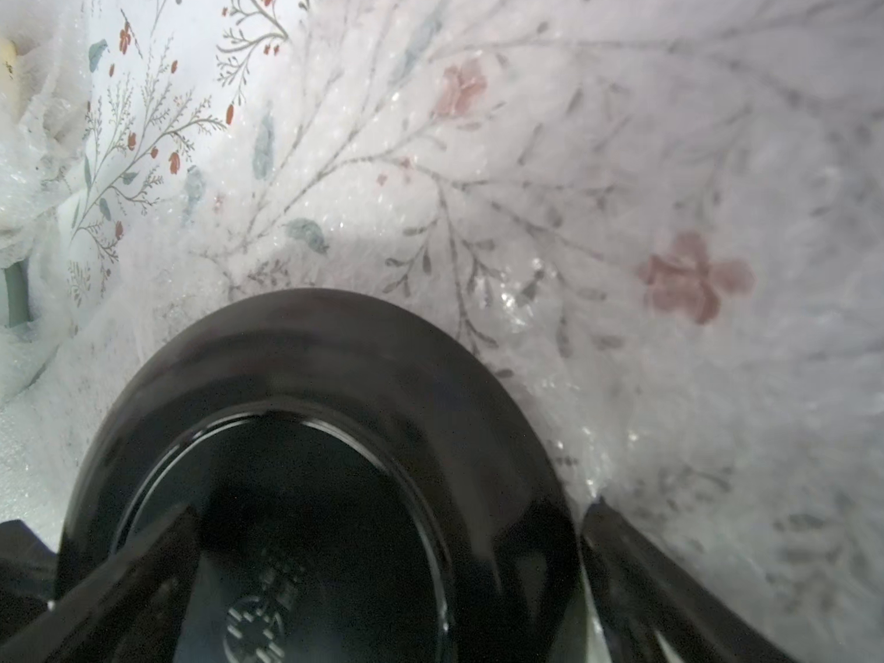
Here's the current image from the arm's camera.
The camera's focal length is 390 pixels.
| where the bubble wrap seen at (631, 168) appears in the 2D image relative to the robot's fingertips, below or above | above |
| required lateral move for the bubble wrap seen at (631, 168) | right |
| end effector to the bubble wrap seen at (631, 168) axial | 3.3cm |
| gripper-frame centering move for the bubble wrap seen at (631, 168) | right 5.5cm, up 7.4cm |
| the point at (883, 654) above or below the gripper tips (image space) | below |
